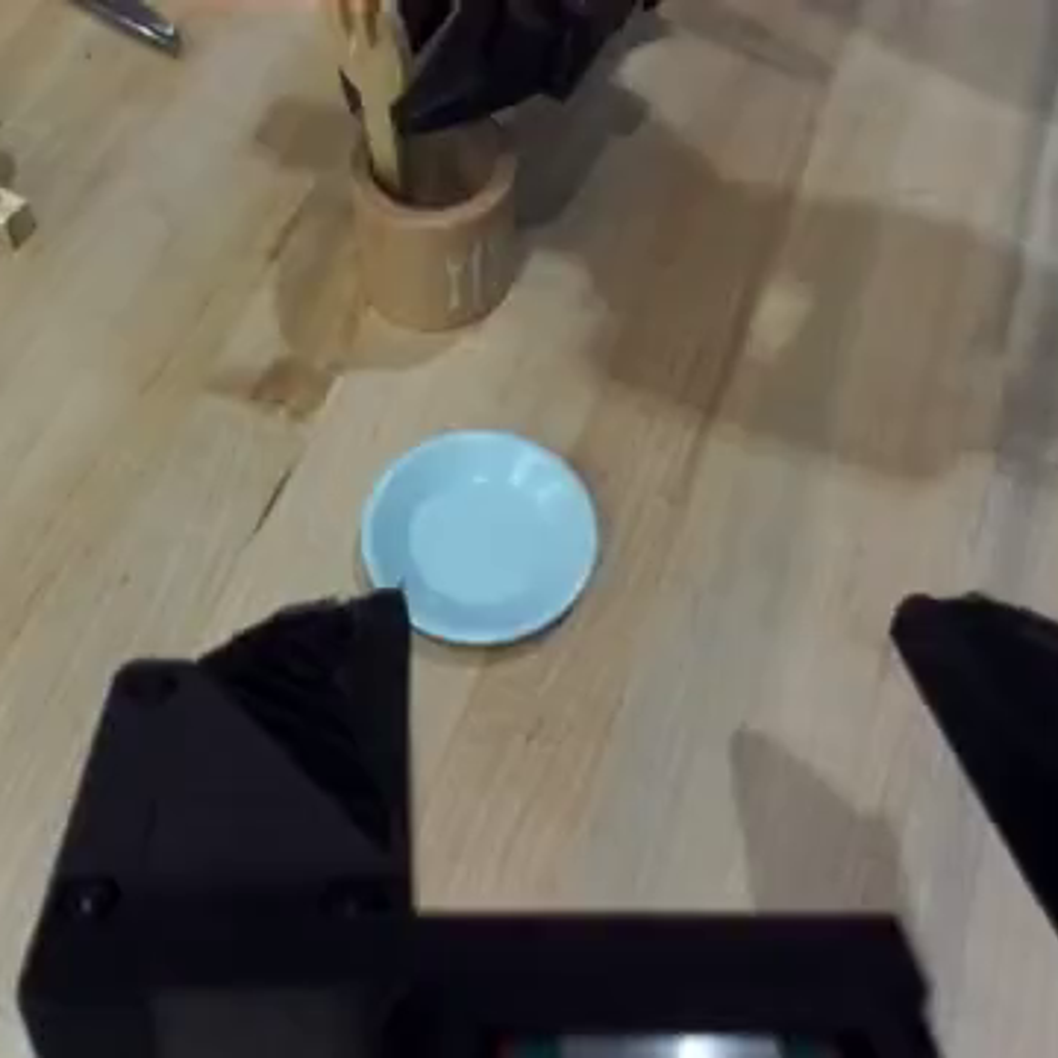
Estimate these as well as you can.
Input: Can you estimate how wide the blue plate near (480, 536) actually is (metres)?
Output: 0.079 metres
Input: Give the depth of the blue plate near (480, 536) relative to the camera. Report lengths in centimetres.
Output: 36.5 centimetres
